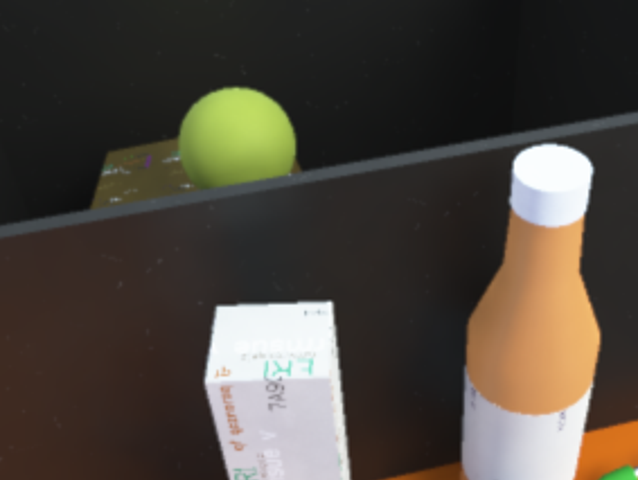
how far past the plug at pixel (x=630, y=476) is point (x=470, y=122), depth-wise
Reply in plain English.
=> About 24.4 cm.
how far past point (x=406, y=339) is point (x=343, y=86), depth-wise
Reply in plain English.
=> About 24.6 cm.
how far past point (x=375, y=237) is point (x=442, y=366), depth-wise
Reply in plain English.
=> About 6.5 cm.
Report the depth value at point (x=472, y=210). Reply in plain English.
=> Maybe 40.6 cm.
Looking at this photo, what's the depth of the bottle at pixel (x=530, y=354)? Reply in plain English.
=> Estimated at 38.9 cm.
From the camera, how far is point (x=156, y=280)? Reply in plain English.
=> Roughly 39.6 cm.
